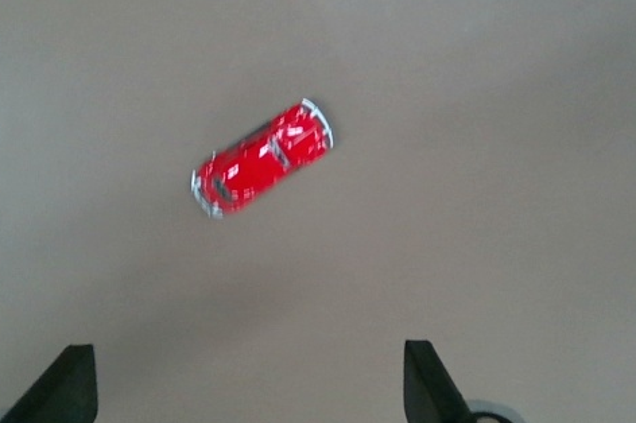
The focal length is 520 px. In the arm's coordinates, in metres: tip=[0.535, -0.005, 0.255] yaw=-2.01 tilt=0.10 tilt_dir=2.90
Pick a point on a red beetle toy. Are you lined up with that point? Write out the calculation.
Red beetle toy: pixel (263, 159)
Going straight down, the gripper lands at: (265, 176)
Gap right in the picture ≈ -0.001 m
Gap up in the picture ≈ 0.014 m
Picture right, in the arm's axes = (cos(yaw), sin(yaw)) = (cos(-2.01), sin(-2.01)) = (-0.425, -0.905)
Picture up, in the arm's axes = (-sin(yaw), cos(yaw)) = (0.905, -0.425)
Move = gap right × picture right + gap up × picture up = -0.001 × (-0.425, -0.905) + 0.014 × (0.905, -0.425) = (0.013, -0.005) m
Goal = tip + move = (0.535, -0.005) + (0.013, -0.005) = (0.548, -0.010) m
Distance to move = √(0.013² + (-0.005)²) = 0.014 m
Lined up (within 0.02 m)? 0.014 < 0.02, so yes
